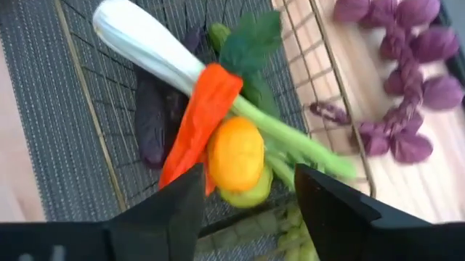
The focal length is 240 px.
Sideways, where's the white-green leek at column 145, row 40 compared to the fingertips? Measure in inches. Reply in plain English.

Seen from the wrist camera, the white-green leek at column 145, row 40 is offset from the fingertips by 3.5 inches to the left.

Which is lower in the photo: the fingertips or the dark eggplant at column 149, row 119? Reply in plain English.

The fingertips are lower in the photo.

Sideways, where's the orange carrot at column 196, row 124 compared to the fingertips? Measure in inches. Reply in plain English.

Seen from the wrist camera, the orange carrot at column 196, row 124 is offset from the fingertips by 1.6 inches to the left.

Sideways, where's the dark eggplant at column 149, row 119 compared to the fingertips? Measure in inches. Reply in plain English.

Seen from the wrist camera, the dark eggplant at column 149, row 119 is offset from the fingertips by 3.9 inches to the left.

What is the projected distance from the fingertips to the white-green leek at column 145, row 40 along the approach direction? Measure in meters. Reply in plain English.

In the gripper's forward direction, the gap from the tips to the white-green leek at column 145, row 40 measures 0.137 meters.

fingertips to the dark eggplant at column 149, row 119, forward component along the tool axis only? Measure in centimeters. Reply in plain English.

For the fingertips to be even with the dark eggplant at column 149, row 119, the arm must advance 14.9 centimeters.

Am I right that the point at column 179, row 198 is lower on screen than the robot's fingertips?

Yes.

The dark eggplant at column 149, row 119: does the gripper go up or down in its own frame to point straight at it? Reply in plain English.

To aim directly at the dark eggplant at column 149, row 119, the end effector must shift, in its own frame, down.

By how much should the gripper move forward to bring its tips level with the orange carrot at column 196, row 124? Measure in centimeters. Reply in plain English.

Along the tool axis, the orange carrot at column 196, row 124 sits beyond the tool tip by 10.9 centimeters.

